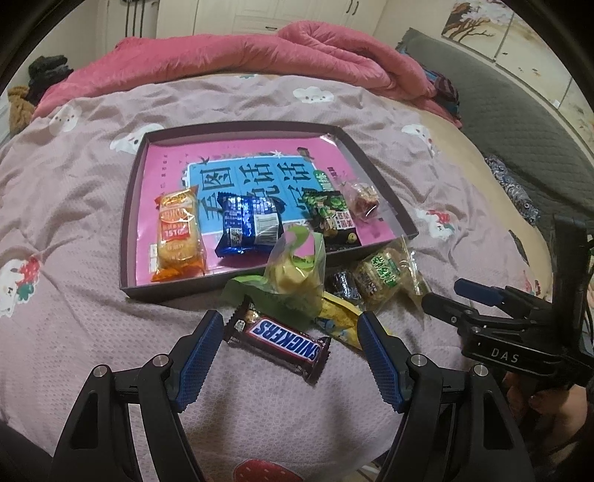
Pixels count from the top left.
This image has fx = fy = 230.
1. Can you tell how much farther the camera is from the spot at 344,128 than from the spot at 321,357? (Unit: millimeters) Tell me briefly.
That's about 207 millimetres.
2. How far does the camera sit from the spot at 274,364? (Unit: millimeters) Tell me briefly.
The spot at 274,364 sits about 164 millimetres away.
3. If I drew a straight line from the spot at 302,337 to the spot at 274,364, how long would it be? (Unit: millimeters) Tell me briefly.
I'd say 31 millimetres.
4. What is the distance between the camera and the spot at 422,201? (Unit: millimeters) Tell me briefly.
About 336 millimetres.
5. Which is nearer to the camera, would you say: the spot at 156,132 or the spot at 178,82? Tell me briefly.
Pretty sure it's the spot at 156,132.
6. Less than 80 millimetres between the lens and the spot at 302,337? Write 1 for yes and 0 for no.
0
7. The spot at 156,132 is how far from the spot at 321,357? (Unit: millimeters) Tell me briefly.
Looks like 326 millimetres.
